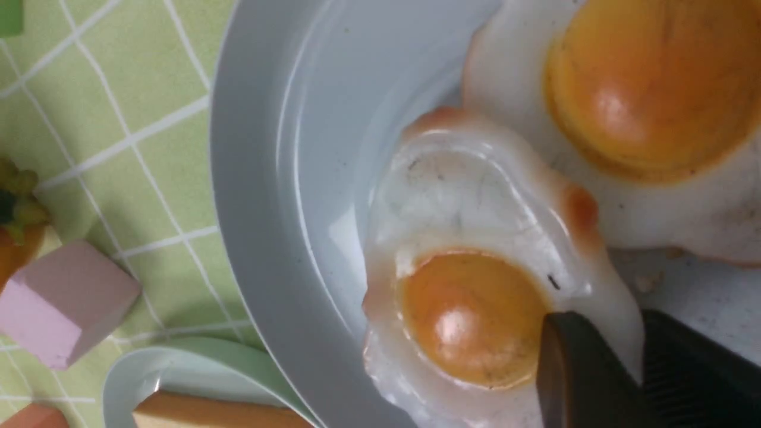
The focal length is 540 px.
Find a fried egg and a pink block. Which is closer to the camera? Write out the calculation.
Fried egg: at (487, 254), depth ~ 11.2 cm
Pink block: at (67, 298), depth ~ 22.0 cm
Compare the depths: 11.2 < 22.0
Closer to the camera: fried egg
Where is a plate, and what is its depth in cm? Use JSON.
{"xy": [220, 358], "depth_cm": 19.8}
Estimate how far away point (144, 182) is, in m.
0.21
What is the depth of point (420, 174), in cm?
11.3
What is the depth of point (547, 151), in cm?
11.1
